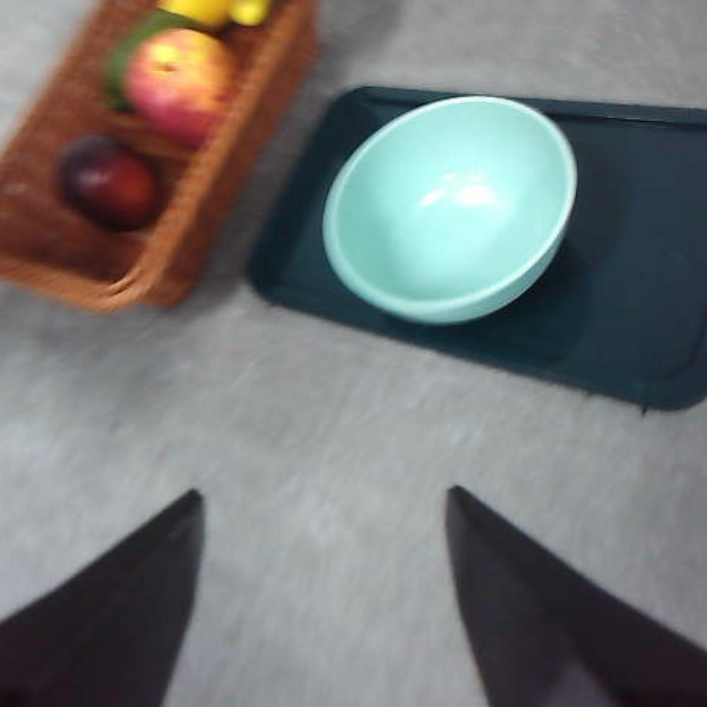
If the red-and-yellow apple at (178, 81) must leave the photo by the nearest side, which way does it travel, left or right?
left
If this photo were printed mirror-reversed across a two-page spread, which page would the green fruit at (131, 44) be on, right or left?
right
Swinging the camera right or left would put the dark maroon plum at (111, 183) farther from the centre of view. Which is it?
right
